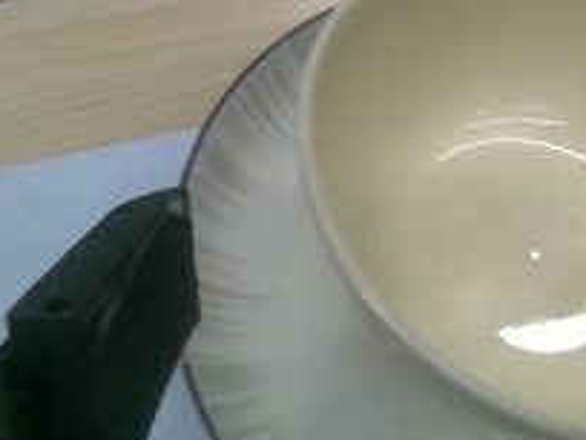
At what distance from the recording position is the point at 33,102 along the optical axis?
0.244 meters

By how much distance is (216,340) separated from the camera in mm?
152

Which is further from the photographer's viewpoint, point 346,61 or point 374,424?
point 374,424

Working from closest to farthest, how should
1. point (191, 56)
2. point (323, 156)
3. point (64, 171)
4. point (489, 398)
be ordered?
point (489, 398) → point (323, 156) → point (64, 171) → point (191, 56)

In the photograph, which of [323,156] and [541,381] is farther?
[541,381]

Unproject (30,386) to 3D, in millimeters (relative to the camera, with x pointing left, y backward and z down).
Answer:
(28, -70, 18)

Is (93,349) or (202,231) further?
(202,231)

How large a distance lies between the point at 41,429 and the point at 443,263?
0.397 feet

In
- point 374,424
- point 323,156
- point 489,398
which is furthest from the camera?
point 374,424

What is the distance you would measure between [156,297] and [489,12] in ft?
0.375

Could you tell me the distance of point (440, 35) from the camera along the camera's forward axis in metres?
0.152

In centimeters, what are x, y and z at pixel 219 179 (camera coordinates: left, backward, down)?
(1.9, -17.0, -1.1)

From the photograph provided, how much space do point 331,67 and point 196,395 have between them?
75 mm

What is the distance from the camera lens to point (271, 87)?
0.181 meters

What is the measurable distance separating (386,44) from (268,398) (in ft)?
0.289

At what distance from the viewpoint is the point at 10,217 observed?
0.195m

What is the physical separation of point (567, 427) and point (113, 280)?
0.069m

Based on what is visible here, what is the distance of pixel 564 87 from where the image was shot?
0.164m

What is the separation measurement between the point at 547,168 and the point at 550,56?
3.2cm

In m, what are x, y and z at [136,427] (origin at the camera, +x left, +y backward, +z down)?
(0.019, -0.079, 0.025)

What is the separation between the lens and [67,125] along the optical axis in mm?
239

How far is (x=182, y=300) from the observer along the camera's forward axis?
0.306 feet

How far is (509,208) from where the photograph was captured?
172 millimetres
